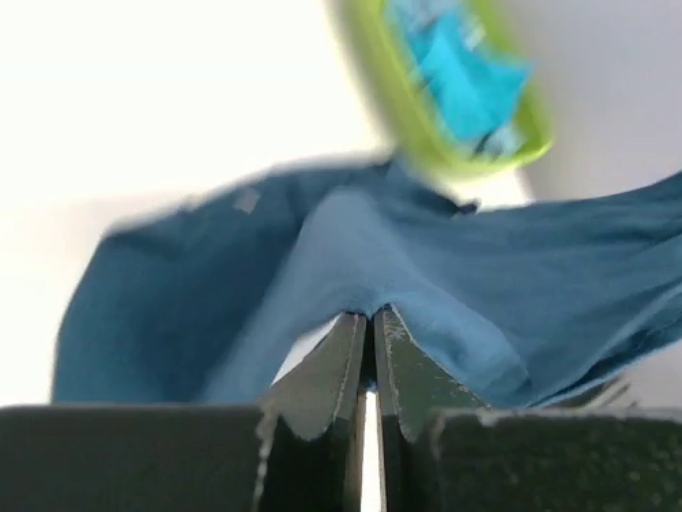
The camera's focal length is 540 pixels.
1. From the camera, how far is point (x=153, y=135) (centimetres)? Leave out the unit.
52.5
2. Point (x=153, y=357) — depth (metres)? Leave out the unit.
0.422
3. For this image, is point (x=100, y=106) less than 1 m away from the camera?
yes
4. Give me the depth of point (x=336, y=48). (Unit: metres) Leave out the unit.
0.714
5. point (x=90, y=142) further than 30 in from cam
no
